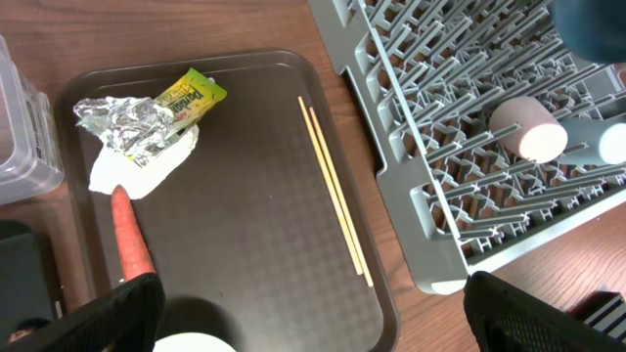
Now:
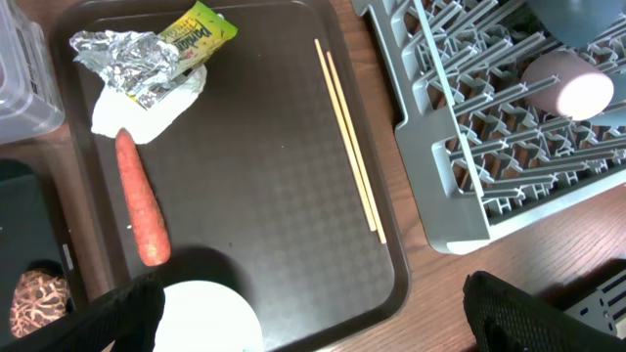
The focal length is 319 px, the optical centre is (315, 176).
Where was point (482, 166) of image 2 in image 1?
[460, 207]
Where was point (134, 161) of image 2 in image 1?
[129, 216]
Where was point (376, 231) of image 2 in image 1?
[362, 274]
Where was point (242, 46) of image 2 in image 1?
[231, 105]
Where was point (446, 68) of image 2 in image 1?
[419, 119]
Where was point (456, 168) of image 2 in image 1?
[436, 210]
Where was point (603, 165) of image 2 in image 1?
[575, 201]
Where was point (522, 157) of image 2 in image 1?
[498, 197]
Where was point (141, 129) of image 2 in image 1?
[136, 185]
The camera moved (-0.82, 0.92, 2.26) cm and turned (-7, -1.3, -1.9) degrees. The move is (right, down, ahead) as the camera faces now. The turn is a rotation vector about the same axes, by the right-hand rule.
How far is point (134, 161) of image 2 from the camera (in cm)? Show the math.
Same point in image 1: (129, 216)
Lens distortion: small
Corrected for the turn = (129, 216) rotated by (7, 1.3, 1.9) degrees = (139, 171)
Shift in y = 171 - 161 = 10 px
Pixels from centre = 171 - 176 = -5 px
Depth = (focal length * move down - pixels from centre * move ahead) / shift = (319 * 0.92 - (-5) * 2.26) / 10 = (293.48 - (-11.3)) / 10 = 304.78 / 10 = 30.5 cm
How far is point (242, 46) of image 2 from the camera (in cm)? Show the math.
Same point in image 1: (231, 105)
Lens distortion: small
Corrected for the turn = (231, 105) rotated by (7, 1.3, 1.9) degrees = (239, 61)
Shift in y = 61 - 46 = 15 px
Pixels from centre = 61 - 176 = -115 px
Depth = (focal length * move down - pixels from centre * move ahead) / shift = (319 * 0.92 - (-115) * 2.26) / 15 = (293.48 - (-259.9)) / 15 = 553.38 / 15 = 36.9 cm
